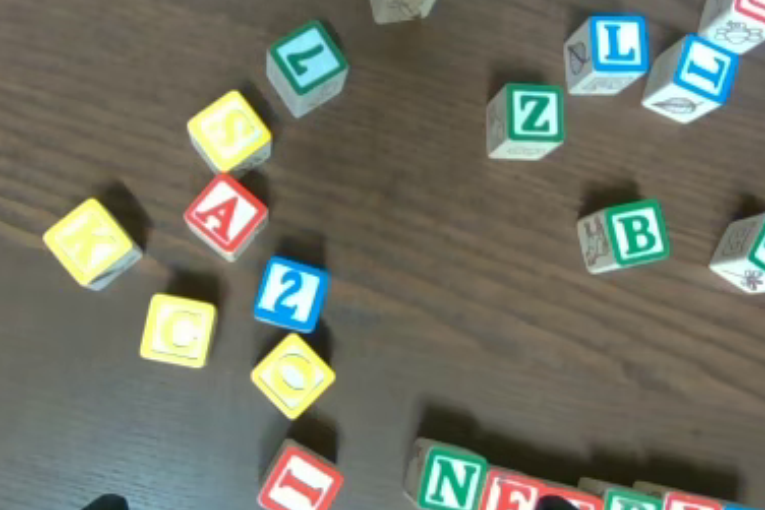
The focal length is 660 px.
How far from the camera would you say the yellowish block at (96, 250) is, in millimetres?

304

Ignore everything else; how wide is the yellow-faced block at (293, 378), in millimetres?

30

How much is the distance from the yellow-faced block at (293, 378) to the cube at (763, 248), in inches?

10

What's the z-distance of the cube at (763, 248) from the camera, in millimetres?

335

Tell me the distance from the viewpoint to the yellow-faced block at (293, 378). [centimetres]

31

